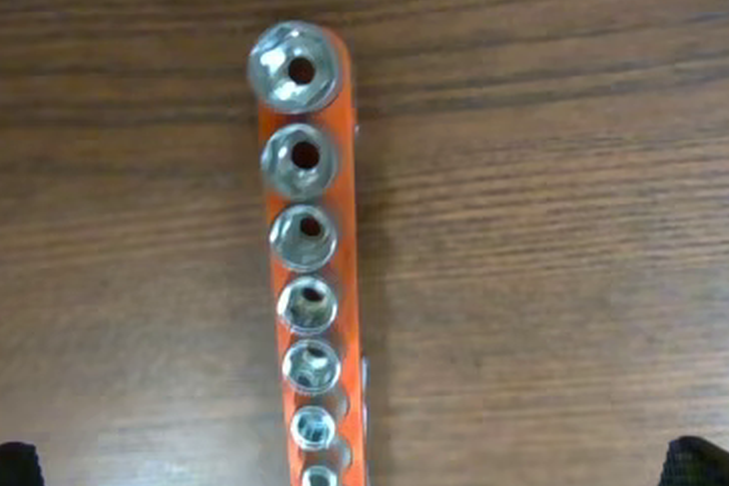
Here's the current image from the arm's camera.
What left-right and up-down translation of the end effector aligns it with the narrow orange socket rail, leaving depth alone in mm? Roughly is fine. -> 9 left; 50 up
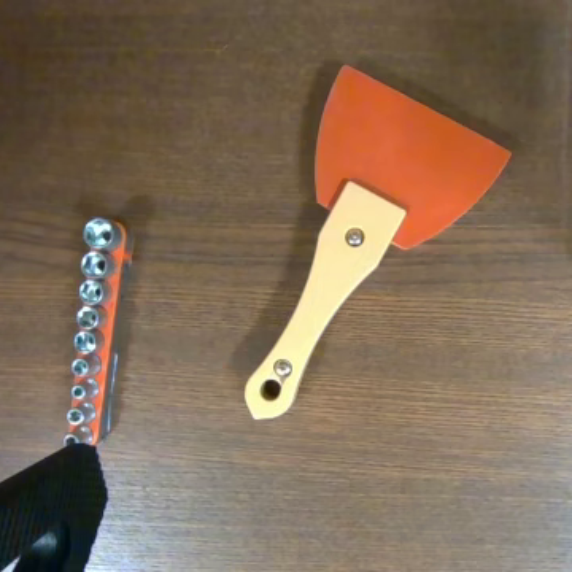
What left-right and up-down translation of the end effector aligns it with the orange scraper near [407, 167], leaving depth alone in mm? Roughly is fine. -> 29 right; 11 up
